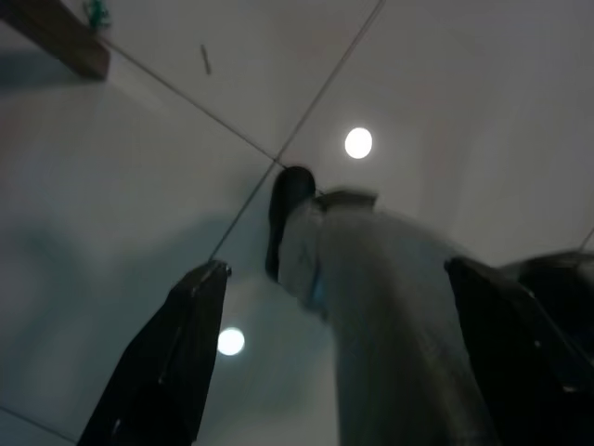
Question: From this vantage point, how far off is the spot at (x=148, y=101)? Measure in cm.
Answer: approximately 58 cm

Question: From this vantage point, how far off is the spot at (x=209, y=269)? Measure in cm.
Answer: approximately 10 cm

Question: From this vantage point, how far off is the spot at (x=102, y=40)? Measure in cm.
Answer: approximately 54 cm

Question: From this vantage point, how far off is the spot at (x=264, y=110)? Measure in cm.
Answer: approximately 60 cm

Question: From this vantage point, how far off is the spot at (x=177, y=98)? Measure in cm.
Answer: approximately 58 cm

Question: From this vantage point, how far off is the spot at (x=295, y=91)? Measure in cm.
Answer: approximately 61 cm

